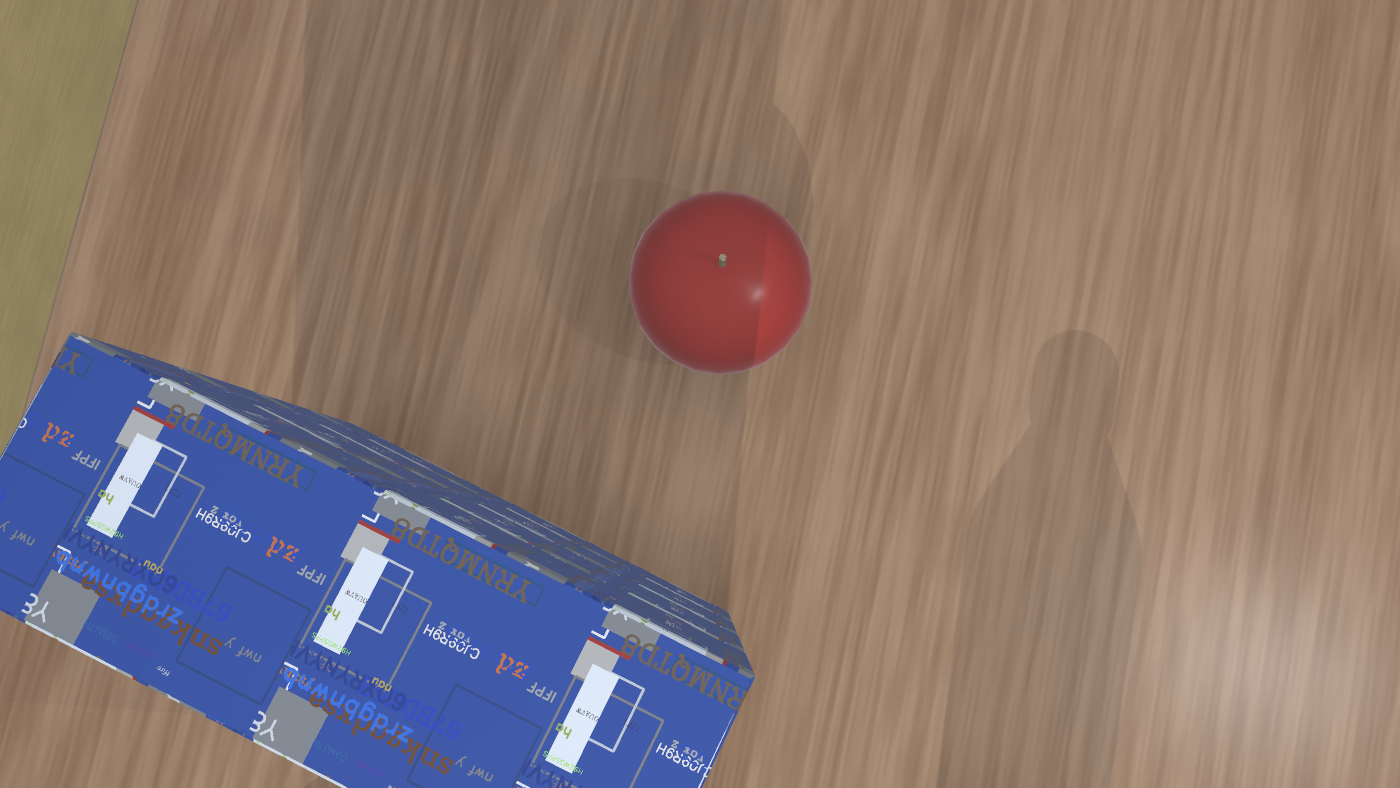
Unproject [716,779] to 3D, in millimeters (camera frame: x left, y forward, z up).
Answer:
(-6, 460, -147)

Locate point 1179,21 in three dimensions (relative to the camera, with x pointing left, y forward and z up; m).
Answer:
(-0.197, 0.496, 0.153)

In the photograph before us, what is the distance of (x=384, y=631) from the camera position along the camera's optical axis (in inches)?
9.85

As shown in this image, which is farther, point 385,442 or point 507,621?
point 385,442

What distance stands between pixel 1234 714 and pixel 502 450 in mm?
301

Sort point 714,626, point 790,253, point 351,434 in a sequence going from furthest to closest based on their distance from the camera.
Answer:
1. point 790,253
2. point 351,434
3. point 714,626

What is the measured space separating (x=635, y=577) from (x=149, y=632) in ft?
0.546

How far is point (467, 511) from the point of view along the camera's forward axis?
310mm

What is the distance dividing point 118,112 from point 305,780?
0.277 meters

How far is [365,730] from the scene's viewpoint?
248 mm

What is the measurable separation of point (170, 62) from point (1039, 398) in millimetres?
377

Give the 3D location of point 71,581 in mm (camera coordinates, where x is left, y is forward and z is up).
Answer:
(131, 251, -39)

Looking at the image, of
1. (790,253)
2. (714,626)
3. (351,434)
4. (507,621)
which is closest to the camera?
(507,621)

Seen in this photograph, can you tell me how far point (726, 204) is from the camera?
429mm

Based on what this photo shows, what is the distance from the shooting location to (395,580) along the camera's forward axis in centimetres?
25.1

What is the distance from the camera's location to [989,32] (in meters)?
0.495

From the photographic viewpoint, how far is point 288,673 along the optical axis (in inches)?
9.80

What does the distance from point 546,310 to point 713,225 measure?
0.092 meters

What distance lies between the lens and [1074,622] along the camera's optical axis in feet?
1.533

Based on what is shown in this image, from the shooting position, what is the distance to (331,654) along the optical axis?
0.819 ft

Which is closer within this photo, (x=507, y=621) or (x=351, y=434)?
(x=507, y=621)

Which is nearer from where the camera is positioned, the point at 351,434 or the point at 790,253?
the point at 351,434

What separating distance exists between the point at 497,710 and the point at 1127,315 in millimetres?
330
